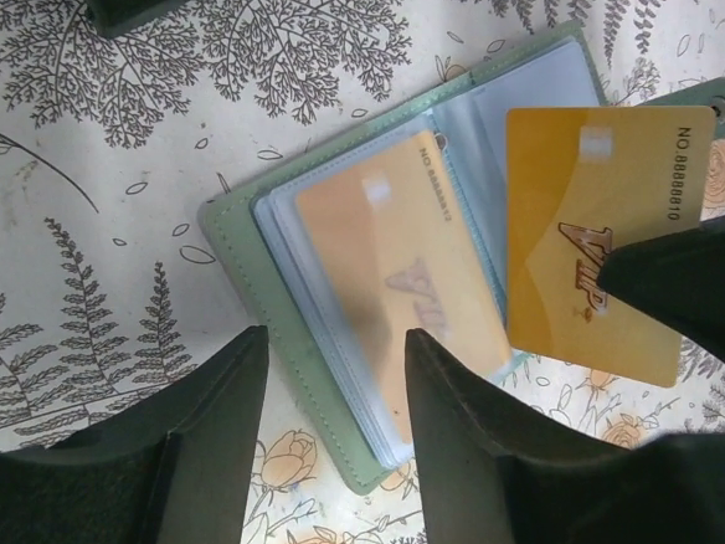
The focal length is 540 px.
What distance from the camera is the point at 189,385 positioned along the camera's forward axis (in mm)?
98

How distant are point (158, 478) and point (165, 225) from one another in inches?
3.69

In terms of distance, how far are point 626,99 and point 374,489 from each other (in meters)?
0.184

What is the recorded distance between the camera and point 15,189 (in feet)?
0.408

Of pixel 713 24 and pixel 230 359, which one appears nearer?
pixel 230 359

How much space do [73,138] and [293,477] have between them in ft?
0.372

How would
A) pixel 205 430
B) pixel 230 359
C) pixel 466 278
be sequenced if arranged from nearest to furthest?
pixel 205 430
pixel 230 359
pixel 466 278

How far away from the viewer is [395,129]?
17.3 centimetres

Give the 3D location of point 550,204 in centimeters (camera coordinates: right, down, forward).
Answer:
(5.7, -2.0, 16.3)

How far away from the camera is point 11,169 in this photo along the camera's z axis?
124 millimetres

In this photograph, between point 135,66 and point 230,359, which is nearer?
point 230,359

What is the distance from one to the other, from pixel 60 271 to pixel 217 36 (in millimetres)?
75

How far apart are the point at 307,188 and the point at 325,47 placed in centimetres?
4.3

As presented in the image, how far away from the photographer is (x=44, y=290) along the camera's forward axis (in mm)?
129

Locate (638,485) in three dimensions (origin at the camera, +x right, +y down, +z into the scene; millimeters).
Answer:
(20, 15, 38)

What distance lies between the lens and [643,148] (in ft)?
0.459

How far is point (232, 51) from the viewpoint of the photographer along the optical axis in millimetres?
147

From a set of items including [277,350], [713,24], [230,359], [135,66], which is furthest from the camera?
[713,24]

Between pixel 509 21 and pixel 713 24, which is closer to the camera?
pixel 509 21

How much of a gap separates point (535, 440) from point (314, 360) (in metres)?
0.098

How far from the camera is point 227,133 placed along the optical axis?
0.148m

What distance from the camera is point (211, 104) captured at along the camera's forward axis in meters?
0.145

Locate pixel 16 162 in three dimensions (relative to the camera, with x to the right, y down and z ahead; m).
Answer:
(-0.083, -0.026, 0.124)
